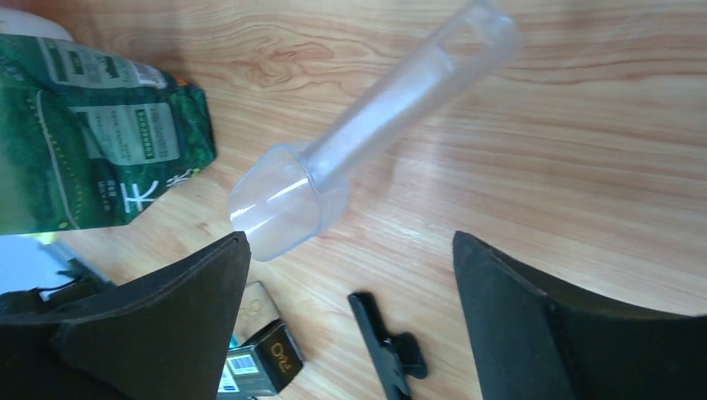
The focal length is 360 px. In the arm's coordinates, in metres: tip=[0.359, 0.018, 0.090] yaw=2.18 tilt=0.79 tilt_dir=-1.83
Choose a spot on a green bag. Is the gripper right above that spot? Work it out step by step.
Green bag: at (107, 137)
Going straight down, the gripper lands at: (422, 194)
Offset right in the picture ≈ -0.220 m
Offset up in the picture ≈ 0.028 m
Picture right, in the arm's axes = (cos(yaw), sin(yaw)) = (cos(2.18), sin(2.18)) = (-0.572, 0.820)
Picture up, in the arm's axes = (-sin(yaw), cos(yaw)) = (-0.820, -0.572)
Move = offset right × picture right + offset up × picture up = -0.220 × (-0.572, 0.820) + 0.028 × (-0.820, -0.572) = (0.103, -0.196) m
Goal = tip + move = (0.359, 0.018) + (0.103, -0.196) = (0.462, -0.178) m
Length of the move = √(0.103² + (-0.196)²) = 0.221 m
Lined up (within 0.02 m)? 0.221 ≥ 0.02, so no
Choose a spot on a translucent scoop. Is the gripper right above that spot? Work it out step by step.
Translucent scoop: at (288, 199)
Going straight down, the gripper lands at: (422, 194)
Offset right in the picture ≈ -0.056 m
Offset up in the picture ≈ 0.002 m
Picture right, in the arm's axes = (cos(yaw), sin(yaw)) = (cos(2.18), sin(2.18)) = (-0.572, 0.820)
Picture up, in the arm's axes = (-sin(yaw), cos(yaw)) = (-0.820, -0.572)
Move = offset right × picture right + offset up × picture up = -0.056 × (-0.572, 0.820) + 0.002 × (-0.820, -0.572) = (0.030, -0.047) m
Goal = tip + move = (0.359, 0.018) + (0.030, -0.047) = (0.389, -0.029) m
Length of the move = √(0.030² + (-0.047)²) = 0.056 m
Lined up (within 0.02 m)? 0.056 ≥ 0.02, so no
